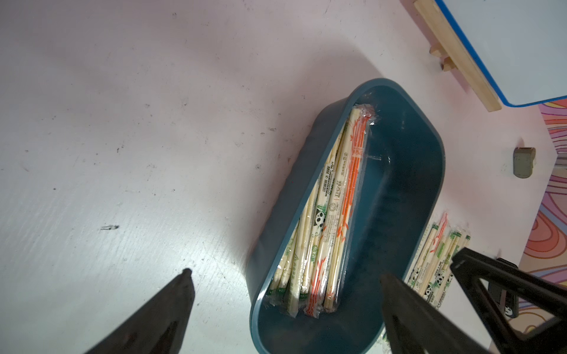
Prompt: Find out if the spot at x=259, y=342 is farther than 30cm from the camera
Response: no

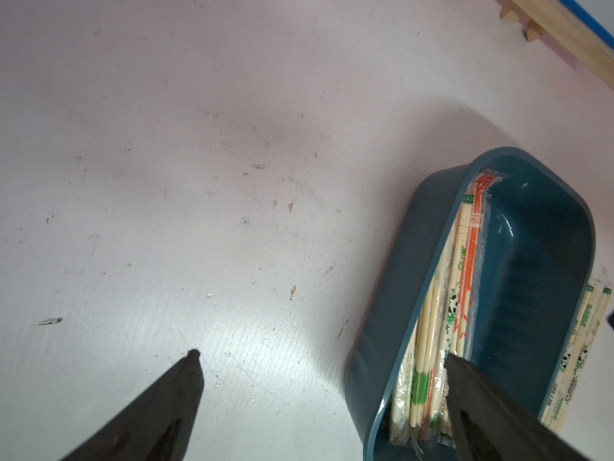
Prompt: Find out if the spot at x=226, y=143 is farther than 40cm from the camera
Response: no

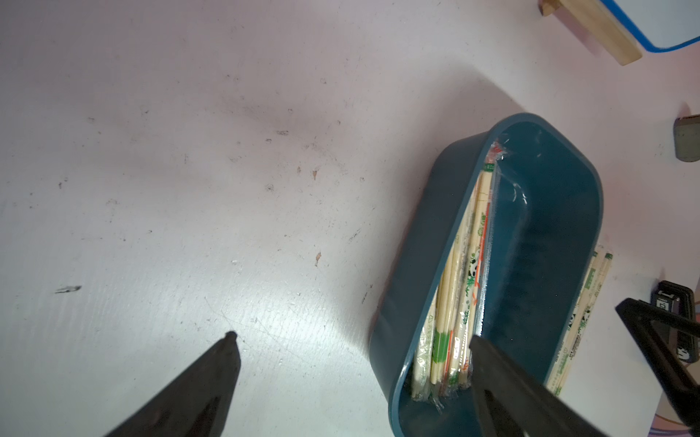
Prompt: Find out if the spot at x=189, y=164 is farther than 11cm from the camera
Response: yes

